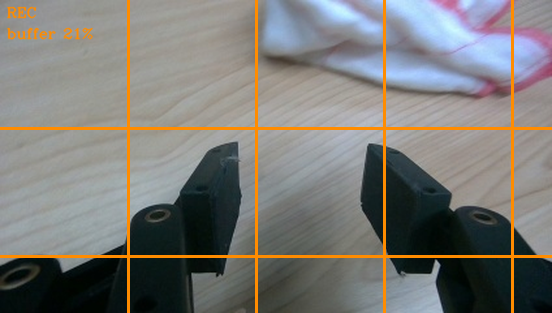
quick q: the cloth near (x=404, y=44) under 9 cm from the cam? no
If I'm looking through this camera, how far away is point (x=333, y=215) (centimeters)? 12.9 cm
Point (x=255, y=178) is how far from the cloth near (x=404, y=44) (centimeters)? 11.2 cm
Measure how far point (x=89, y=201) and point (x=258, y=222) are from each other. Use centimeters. 7.9 cm
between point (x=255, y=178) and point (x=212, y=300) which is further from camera point (x=255, y=178)
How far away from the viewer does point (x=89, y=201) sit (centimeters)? 12.9 cm
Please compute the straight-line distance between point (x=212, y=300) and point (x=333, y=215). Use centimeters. 6.2 cm
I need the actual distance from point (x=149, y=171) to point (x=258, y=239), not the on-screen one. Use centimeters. 6.3 cm
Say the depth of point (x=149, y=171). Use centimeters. 13.8 cm
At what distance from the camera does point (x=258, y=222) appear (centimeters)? 12.7 cm
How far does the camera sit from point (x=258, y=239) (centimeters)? 12.3 cm
